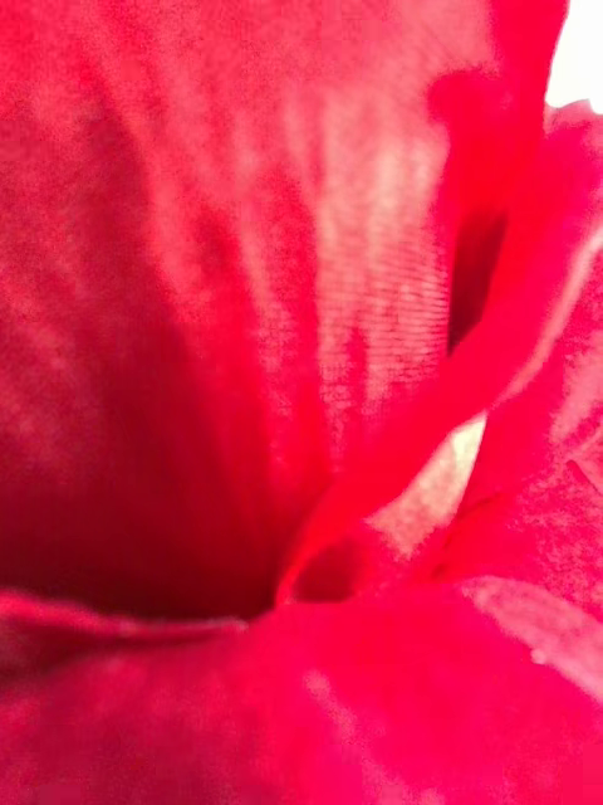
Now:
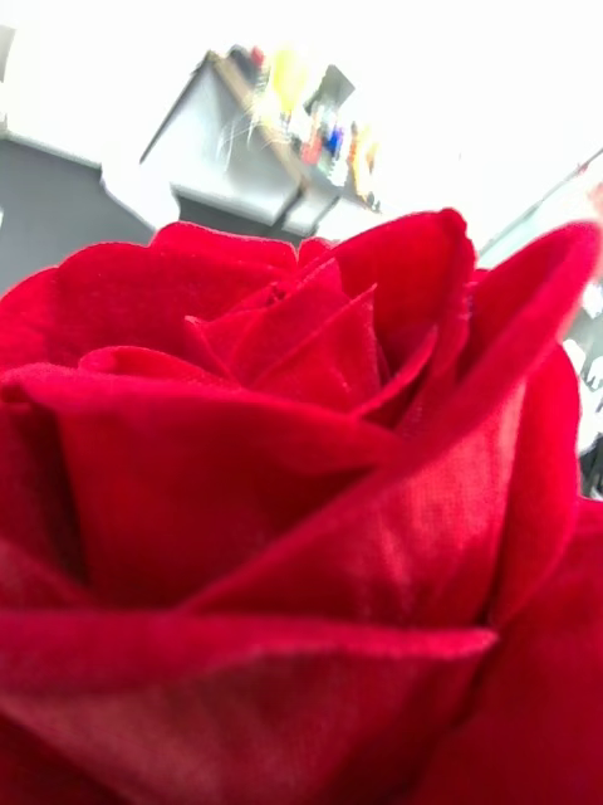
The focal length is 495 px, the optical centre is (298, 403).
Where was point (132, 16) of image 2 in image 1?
out of view
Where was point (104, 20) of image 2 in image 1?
out of view
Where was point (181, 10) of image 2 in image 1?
out of view
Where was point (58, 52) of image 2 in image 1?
out of view
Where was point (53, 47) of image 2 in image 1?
out of view
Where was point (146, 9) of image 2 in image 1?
out of view
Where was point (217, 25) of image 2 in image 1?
out of view
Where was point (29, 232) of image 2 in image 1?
out of view
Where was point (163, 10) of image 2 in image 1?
out of view
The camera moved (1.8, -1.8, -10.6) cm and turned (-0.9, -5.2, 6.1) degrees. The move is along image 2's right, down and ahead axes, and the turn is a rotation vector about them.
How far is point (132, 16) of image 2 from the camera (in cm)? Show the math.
In image 1: out of view, so can't triangulate
Estimated depth ≈ 171.6 cm
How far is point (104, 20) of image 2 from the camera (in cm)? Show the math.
In image 1: out of view, so can't triangulate
Estimated depth ≈ 167.9 cm
